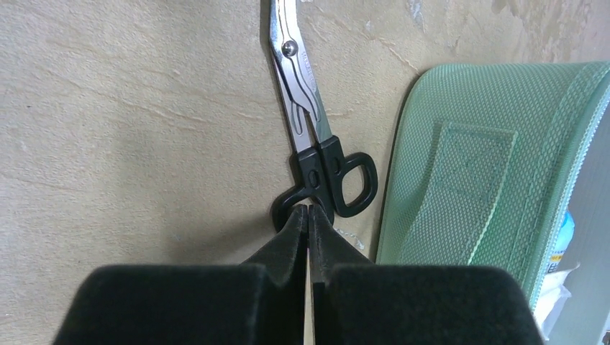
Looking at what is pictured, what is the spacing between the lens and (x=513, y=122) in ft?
0.41

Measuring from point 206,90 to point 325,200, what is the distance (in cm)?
7.5

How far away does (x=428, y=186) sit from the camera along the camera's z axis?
154 mm

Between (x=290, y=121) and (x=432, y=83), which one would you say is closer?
(x=290, y=121)

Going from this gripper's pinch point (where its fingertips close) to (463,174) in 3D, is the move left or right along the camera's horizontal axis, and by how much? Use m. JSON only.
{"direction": "right", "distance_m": 0.070}

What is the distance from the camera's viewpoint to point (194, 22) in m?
0.11

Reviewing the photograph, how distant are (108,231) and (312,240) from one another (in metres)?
0.07

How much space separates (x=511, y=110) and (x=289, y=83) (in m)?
0.09

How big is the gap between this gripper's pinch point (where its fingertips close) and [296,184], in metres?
0.01

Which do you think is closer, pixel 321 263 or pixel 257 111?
pixel 321 263

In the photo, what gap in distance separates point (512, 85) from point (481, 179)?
0.04 metres

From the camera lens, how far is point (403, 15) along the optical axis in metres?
0.16

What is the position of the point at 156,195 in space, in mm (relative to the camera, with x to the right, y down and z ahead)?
(-57, 7, 114)

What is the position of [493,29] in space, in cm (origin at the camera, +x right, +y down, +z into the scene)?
(12.1, -9.8, 20.4)

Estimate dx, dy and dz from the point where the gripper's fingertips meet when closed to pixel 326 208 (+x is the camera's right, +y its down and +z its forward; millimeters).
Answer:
(9, 0, 8)

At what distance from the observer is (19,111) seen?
0.09 metres

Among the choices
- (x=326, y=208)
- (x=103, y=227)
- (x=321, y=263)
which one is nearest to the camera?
(x=321, y=263)

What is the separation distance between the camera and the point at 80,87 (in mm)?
94

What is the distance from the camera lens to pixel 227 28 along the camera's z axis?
11.3 cm

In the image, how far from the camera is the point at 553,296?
0.26 m

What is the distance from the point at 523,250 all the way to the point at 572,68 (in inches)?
2.94

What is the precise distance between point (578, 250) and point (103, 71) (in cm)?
37.2

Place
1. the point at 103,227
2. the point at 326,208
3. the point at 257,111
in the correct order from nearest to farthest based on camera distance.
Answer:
the point at 103,227, the point at 257,111, the point at 326,208

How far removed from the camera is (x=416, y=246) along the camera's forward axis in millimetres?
151

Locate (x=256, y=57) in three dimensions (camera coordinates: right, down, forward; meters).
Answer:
(-0.021, -0.047, 0.122)

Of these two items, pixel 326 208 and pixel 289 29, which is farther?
pixel 326 208

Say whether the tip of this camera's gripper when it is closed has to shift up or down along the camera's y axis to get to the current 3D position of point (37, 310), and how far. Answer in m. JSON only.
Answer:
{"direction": "down", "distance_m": 0.029}
